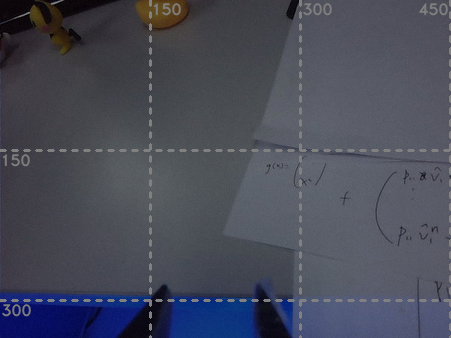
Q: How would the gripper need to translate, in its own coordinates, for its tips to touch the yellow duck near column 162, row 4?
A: 0.073 metres left, then 0.037 metres up, then 0.285 metres forward
